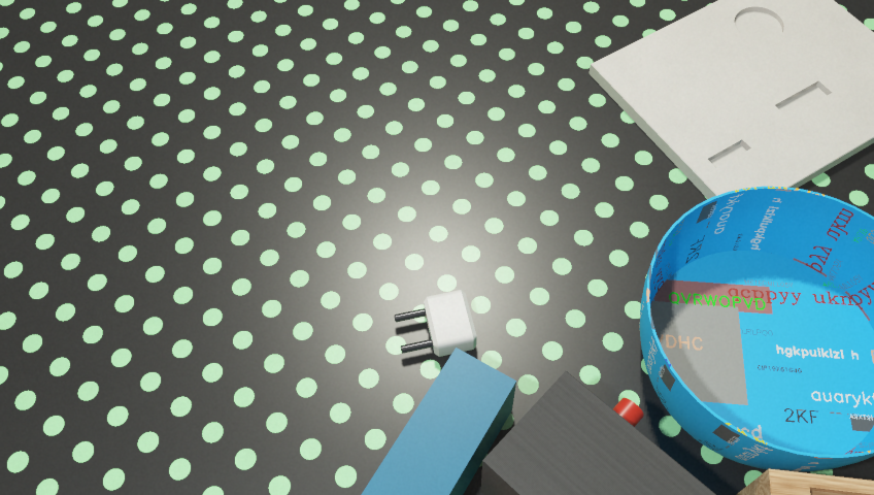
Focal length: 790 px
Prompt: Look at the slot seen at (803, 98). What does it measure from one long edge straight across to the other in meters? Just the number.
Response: 0.012

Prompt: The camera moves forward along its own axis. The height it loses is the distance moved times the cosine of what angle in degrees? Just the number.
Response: 30

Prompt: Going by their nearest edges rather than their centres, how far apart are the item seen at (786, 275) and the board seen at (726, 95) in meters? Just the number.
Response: 0.018

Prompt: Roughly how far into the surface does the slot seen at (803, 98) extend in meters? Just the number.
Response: 0.005

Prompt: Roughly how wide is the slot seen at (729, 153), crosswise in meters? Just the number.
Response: 0.008

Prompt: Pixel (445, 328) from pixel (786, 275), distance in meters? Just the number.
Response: 0.195

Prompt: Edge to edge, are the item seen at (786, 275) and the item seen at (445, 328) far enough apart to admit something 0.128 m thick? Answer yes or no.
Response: no

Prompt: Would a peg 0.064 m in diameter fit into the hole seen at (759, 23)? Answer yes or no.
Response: no

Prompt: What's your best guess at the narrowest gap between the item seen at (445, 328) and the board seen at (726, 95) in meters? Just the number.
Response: 0.162

